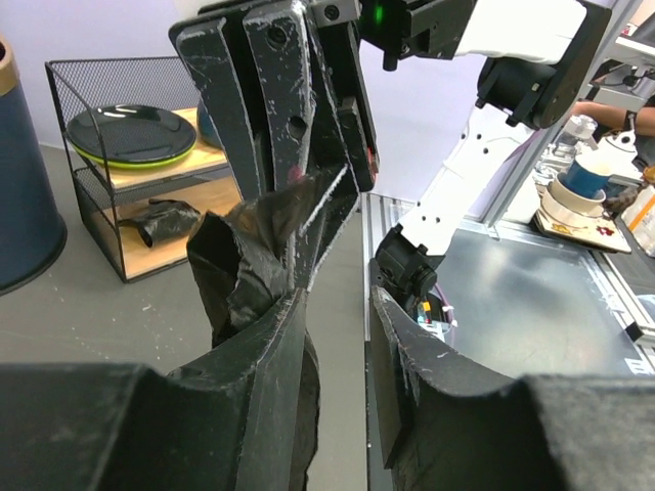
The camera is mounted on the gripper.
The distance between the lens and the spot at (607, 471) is 1.1 inches.
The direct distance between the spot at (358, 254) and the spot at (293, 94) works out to 23.1 inches.
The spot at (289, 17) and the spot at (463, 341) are 23.2 inches apart.
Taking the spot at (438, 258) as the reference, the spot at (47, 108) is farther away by 9.3 inches.
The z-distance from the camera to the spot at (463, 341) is 25.0 inches.
